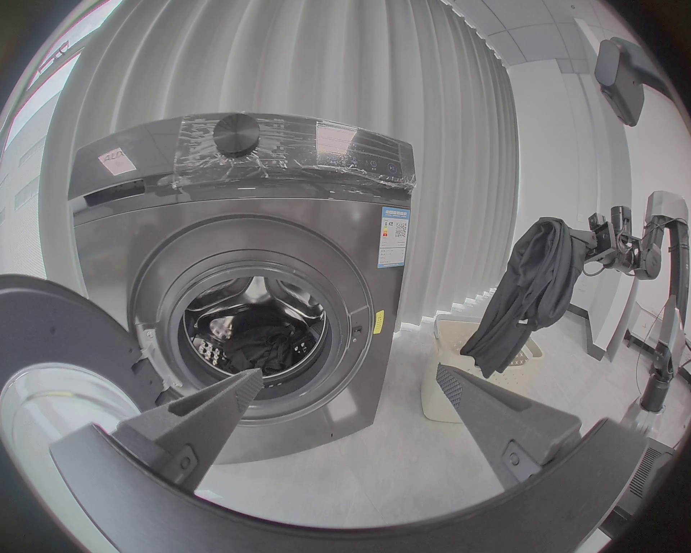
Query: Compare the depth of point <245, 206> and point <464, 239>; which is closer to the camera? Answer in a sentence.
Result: Of point <245, 206> and point <464, 239>, the camera is closer to point <245, 206>.
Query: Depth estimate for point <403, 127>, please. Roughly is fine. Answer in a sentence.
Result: The depth of point <403, 127> is 74 cm.
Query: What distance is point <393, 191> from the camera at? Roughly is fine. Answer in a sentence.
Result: Looking through the camera, point <393, 191> is about 30 cm away.
